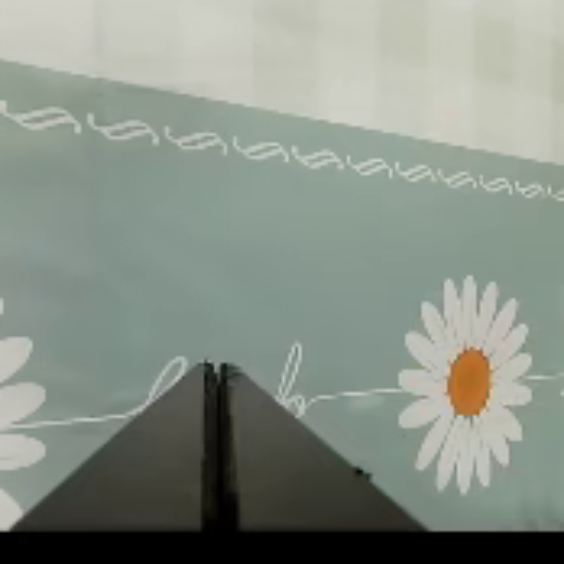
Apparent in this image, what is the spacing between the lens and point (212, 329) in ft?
1.098

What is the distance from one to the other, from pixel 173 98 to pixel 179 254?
2.54 inches

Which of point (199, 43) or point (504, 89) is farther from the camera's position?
point (504, 89)

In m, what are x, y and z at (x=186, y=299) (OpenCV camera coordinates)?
(-0.040, 0.008, 0.326)

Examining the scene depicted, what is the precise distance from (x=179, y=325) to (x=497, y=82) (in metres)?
0.253

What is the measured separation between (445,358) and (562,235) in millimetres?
133

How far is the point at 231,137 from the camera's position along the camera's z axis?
0.339 meters

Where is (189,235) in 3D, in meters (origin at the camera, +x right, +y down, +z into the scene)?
(-0.039, -0.020, 0.326)

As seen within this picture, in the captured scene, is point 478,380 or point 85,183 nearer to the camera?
point 85,183

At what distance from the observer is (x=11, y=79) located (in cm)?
27.5

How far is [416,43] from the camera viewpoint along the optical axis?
1.358 feet

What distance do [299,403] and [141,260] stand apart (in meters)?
0.108

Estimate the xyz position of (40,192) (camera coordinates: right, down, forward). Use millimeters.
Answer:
(-89, -33, 283)

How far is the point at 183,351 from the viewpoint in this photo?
0.325m

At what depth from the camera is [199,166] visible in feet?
1.079

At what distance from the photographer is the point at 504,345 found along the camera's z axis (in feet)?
1.541

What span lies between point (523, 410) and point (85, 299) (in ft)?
0.979

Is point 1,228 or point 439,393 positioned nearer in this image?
point 1,228

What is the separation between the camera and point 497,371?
466mm

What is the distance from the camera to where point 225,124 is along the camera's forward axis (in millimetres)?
337
